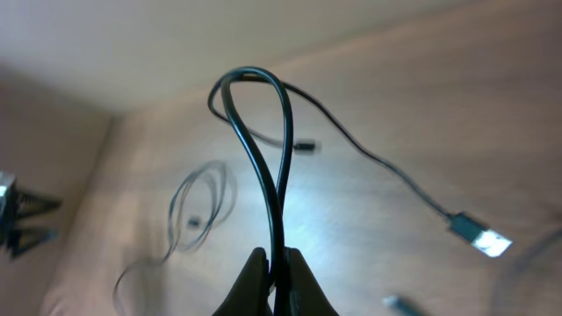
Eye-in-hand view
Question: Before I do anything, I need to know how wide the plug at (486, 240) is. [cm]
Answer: 2.0 centimetres

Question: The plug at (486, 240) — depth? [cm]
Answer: 23.8 centimetres

